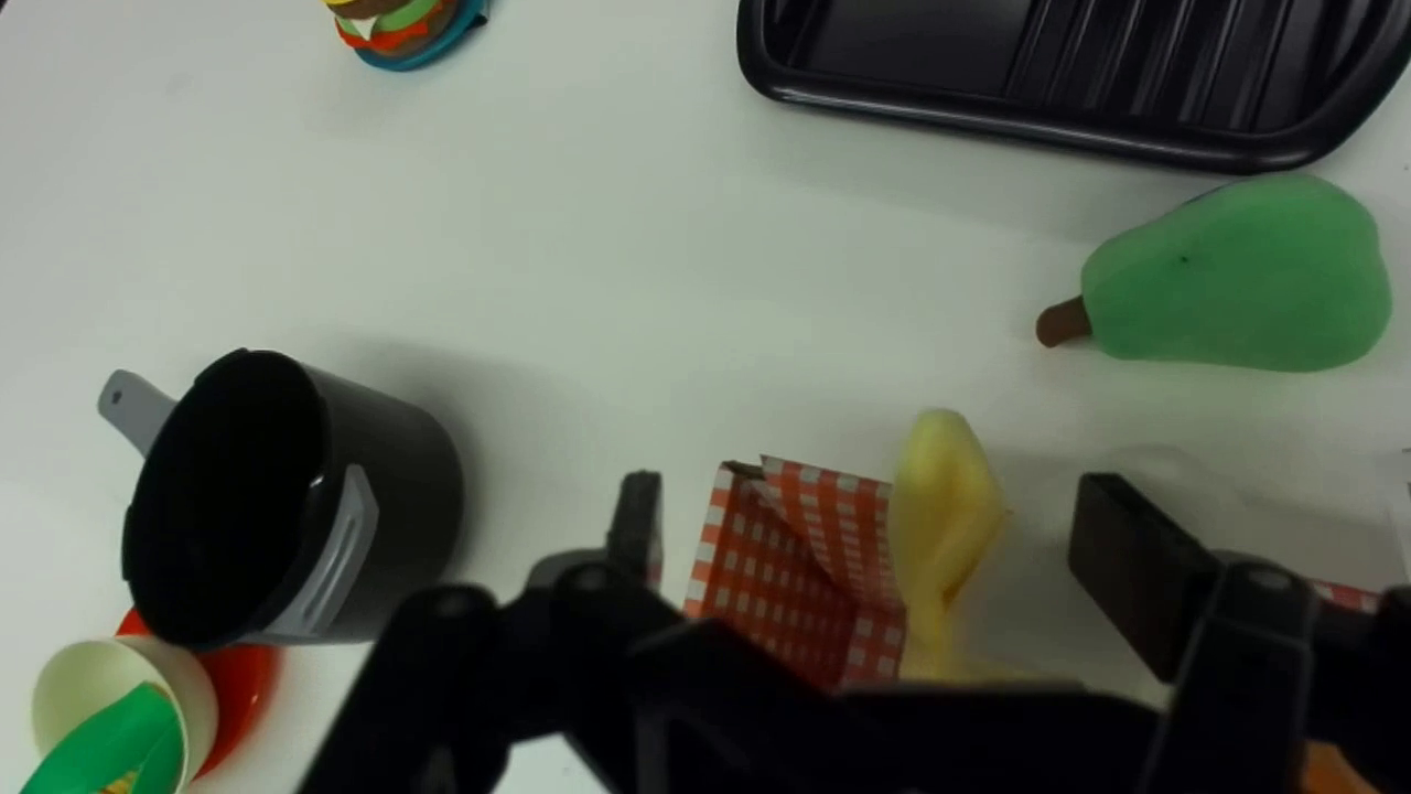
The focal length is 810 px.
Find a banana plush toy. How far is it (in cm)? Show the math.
Pixel: (944, 497)
Edges: (888, 537), (985, 555)
Apparent size = √((985 - 888)² + (555 - 537)²) = 99 px
Physical size ≈ 2.3 cm
Depth = focal length × physical size / apparent size = 810 × 2.3 / 99 = 18.8 cm
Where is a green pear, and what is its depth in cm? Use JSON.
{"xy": [1240, 277], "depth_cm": 25.1}
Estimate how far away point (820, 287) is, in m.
0.351
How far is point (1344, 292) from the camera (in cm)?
24.2
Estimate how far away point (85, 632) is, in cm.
42.6
